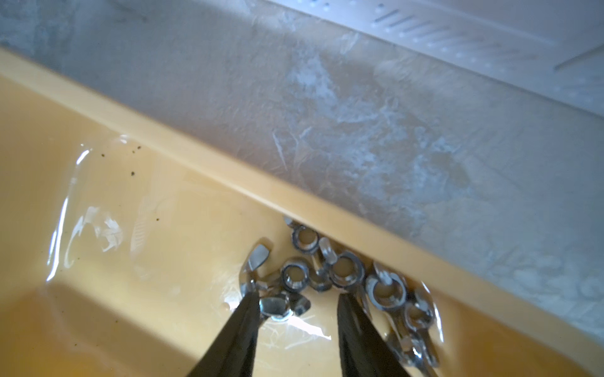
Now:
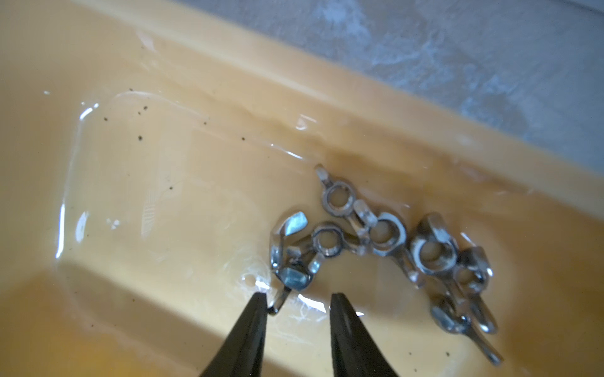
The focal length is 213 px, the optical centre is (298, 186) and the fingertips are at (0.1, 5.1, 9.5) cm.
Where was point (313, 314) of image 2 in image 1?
[282, 342]
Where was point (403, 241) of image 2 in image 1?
[360, 278]
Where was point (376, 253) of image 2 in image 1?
[336, 288]
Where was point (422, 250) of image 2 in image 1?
[376, 288]
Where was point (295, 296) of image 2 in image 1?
[267, 324]
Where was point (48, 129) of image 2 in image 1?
[50, 164]
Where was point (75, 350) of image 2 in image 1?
[57, 368]
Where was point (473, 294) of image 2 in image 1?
[421, 329]
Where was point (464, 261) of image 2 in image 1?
[412, 299]
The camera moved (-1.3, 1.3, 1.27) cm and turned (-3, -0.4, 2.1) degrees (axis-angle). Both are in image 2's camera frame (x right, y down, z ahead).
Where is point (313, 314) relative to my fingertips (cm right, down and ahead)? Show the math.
Same point in image 1: (282, 342)
Lens distortion: small
Without the rotation = (282, 342) rotated by (3, 0.4, -2.1) degrees = (289, 326)
Parallax in x = 289 − 313 = -24 px
Pixels from centre = 289 − 298 = -9 px
Depth = (focal length × move right − pixels from centre × move ahead) ÷ parallax = (213 × (-1.3) − (-9) × 1.27) ÷ (-24) = (-276.9 − (-11.43)) ÷ (-24) = -265.47 ÷ (-24) = 11.1 cm
Right of the camera ≈ 0.8 cm
Down from the camera ≈ 6.2 cm
From the fingertips = (right, down, depth) − fingertips = (0.8, 6.2, 11.1) − (0.1, 5.1, 9.5) = (0.7, 1.1, 1.6) cm
If I closed now, would that point be between the fingertips? maybe
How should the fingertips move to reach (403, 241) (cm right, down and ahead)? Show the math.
Same point in image 1: (360, 278)
Lens distortion: small
Without the rotation = (360, 278) rotated by (3, 0.4, -2.1) degrees = (363, 263)
Parallax in x = 363 − 403 = -40 px
Pixels from centre = 363 − 298 = 65 px
Depth = (focal length × move right − pixels from centre × move ahead) ÷ parallax = (213 × (-1.3) − 65 × 1.27) ÷ (-40) = (-276.9 − 82.55) ÷ (-40) = -359.45 ÷ (-40) = 9.0 cm
Right of the camera = (x − centre x) × depth ÷ focal length = (403 − 298) × 9.0 ÷ 213 = 4.4 cm
Down from the camera = (y − centre y) × depth ÷ focal length = (241 − 186) × 9.0 ÷ 213 = 2.3 cm
From the fingertips = (right, down, depth) − fingertips = (4.4, 2.3, 9.0) − (0.1, 5.1, 9.5) = (4.3, -2.8, -0.5) cm
If I closed now, would that point be between the fingertips? no
